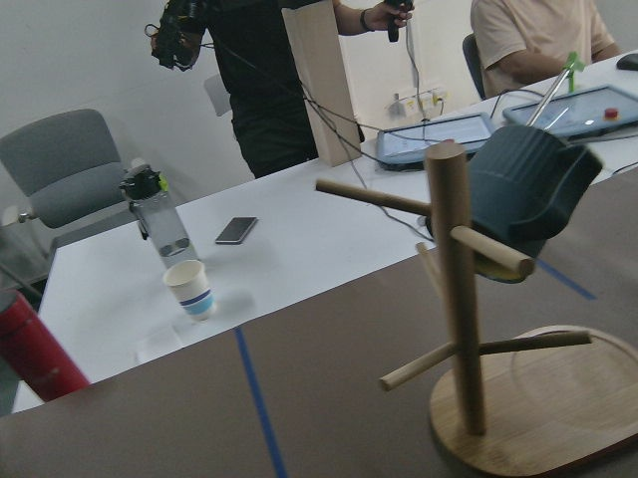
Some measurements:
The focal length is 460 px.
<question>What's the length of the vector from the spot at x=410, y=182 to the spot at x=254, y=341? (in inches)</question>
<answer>~23.2 inches.</answer>
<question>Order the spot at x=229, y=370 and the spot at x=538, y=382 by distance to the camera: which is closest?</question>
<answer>The spot at x=538, y=382.</answer>
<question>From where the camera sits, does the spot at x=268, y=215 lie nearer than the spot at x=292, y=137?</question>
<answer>Yes.</answer>
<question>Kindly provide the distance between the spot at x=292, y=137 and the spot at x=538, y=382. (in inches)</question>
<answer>~38.2 inches.</answer>
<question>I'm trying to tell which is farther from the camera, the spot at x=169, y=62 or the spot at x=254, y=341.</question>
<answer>The spot at x=169, y=62.</answer>
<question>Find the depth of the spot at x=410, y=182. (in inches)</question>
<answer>~41.0 inches.</answer>
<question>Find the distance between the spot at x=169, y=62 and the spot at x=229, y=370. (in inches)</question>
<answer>~28.2 inches.</answer>
